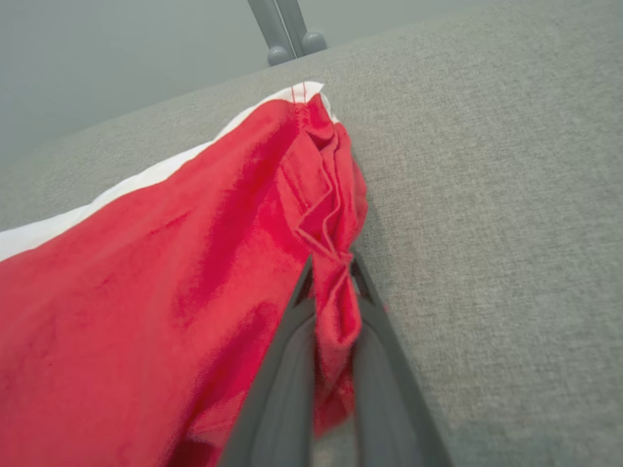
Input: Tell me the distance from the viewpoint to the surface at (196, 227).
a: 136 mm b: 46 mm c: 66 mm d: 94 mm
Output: a
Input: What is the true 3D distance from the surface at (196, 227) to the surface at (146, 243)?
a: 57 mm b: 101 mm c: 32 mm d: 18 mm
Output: c
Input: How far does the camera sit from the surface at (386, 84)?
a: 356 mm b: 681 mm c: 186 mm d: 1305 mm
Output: c
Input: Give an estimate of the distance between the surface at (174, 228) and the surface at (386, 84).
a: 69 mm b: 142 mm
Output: b
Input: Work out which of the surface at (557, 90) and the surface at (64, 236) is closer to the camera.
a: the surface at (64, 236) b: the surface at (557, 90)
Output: b
